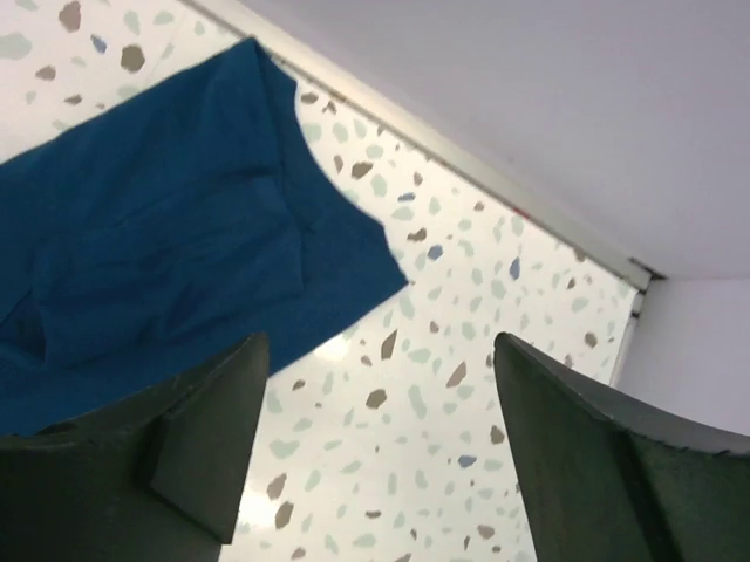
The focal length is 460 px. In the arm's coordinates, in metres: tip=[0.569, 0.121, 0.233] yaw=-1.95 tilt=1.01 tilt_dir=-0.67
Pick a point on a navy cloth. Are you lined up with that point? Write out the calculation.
Navy cloth: at (178, 227)
Spot straight below the gripper: (262, 330)
Error right in the image ≈ -0.060 m
Error up in the image ≈ 0.070 m
Image right, in the arm's axes = (cos(yaw), sin(yaw)) = (cos(-1.95), sin(-1.95)) = (-0.370, -0.929)
Image up, in the arm's axes = (-sin(yaw), cos(yaw)) = (0.929, -0.370)
Move = error right · image right + error up · image up = -0.060 · (-0.370, -0.929) + 0.070 · (0.929, -0.370) = (0.087, 0.030) m
Target = tip + move = (0.569, 0.121) + (0.087, 0.030) = (0.656, 0.151) m
Length of the move = √(0.087² + 0.030²) = 0.092 m
Lined up (within 0.02 m)? 0.092 ≥ 0.02, so no
